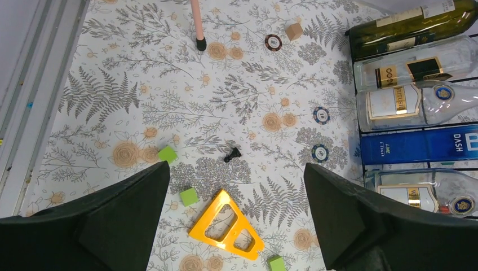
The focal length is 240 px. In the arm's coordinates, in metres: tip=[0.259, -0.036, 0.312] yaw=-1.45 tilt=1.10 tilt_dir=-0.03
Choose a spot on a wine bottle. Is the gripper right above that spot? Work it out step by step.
Wine bottle: at (422, 104)
Going straight down, the gripper lands at: (192, 182)
Error right in the picture: about 0.389 m
Error up in the picture: about 0.137 m
Picture right, in the arm's axes = (cos(yaw), sin(yaw)) = (cos(-1.45), sin(-1.45)) = (0.121, -0.993)
Picture up, in the arm's axes = (-sin(yaw), cos(yaw)) = (0.993, 0.121)
Move = error right * picture right + error up * picture up = 0.389 * (0.121, -0.993) + 0.137 * (0.993, 0.121) = (0.183, -0.370) m
Goal = tip + move = (0.259, -0.036) + (0.183, -0.370) = (0.442, -0.406) m
Distance to move = sqrt(0.183^2 + (-0.370)^2) = 0.413 m
Lined up (within 0.02 m)? 0.413 >= 0.02, so no
